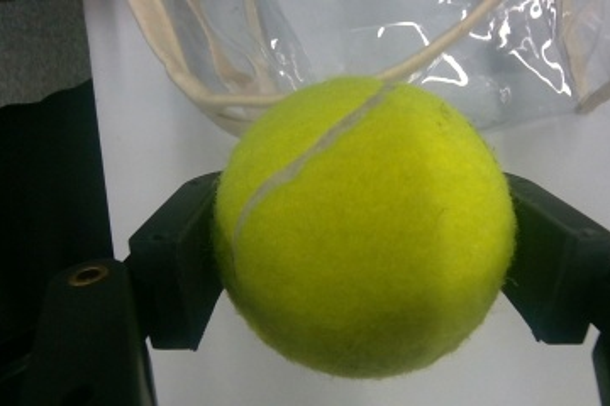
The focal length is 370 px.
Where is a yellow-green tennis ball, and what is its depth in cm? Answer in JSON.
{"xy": [365, 225], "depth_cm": 6.8}
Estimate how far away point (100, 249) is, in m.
0.388
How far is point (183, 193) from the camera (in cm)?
9.1
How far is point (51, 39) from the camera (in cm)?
104.7
